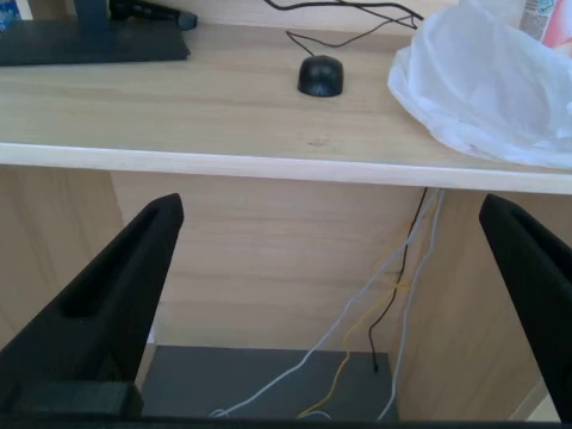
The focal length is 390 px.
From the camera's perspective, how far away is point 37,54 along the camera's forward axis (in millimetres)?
479

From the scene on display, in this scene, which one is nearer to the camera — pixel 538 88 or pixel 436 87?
pixel 538 88

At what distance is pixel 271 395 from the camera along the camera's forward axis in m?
1.085

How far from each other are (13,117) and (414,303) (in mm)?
880

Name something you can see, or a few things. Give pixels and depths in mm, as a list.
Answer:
- bag (521, 82): 269 mm

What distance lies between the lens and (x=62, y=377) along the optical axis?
68mm

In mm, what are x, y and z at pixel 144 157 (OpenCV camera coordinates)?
(-114, -46, 323)

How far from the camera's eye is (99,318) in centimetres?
8.2

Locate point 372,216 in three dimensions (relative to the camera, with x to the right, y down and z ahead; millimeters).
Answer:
(195, 4, 874)

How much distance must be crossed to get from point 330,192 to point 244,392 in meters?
0.639

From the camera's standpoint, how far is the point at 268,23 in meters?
0.691

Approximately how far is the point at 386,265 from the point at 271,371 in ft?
1.561

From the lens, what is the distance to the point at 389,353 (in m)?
1.140

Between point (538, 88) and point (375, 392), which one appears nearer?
point (538, 88)

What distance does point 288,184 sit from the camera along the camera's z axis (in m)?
0.836

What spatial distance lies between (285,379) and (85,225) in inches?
27.11

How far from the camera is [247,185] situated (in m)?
0.851

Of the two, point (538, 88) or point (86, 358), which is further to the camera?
point (538, 88)
